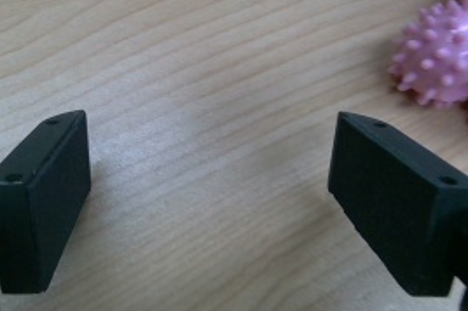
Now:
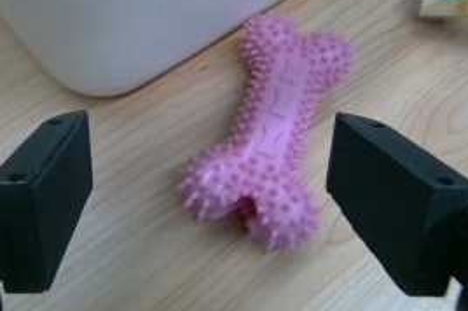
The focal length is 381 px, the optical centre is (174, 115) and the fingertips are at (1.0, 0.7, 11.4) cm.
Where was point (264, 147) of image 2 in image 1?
out of view
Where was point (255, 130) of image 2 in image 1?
out of view
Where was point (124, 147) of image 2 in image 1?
[300, 11]
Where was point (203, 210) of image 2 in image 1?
[435, 86]
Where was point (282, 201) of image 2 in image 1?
out of view
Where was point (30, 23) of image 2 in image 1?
out of view
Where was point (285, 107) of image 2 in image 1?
out of view
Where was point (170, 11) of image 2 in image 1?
out of view
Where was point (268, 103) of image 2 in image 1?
out of view
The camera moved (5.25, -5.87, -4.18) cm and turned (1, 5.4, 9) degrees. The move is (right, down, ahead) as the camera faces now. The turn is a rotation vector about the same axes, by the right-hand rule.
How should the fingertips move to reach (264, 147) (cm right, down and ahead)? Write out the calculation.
In image 1: out of view, so can't triangulate
Depth ≈ 16.1 cm
Right of the camera = (x - centre x) · depth / focal length = (264 - 174) · 16.1 / 381 = 3.8 cm
Down from the camera = (y - centre y) · depth / focal length = (147 - 115) · 16.1 / 381 = 1.4 cm
Offset = (right, down, depth) - fingertips = (3.8, 1.4, 16.1) - (1.0, 0.7, 11.4) = (2.8, 0.7, 4.7) cm
Would closing now pinch that exact spot? no
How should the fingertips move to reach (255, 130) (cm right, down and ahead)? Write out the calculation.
In image 1: out of view, so can't triangulate
Depth ≈ 16.6 cm
Right of the camera = (x - centre x) · depth / focal length = (255 - 174) · 16.6 / 381 = 3.5 cm
Down from the camera = (y - centre y) · depth / focal length = (130 - 115) · 16.6 / 381 = 0.7 cm
Offset = (right, down, depth) - fingertips = (3.5, 0.7, 16.6) - (1.0, 0.7, 11.4) = (2.5, 0.0, 5.2) cm
Would closing now pinch that exact spot? no
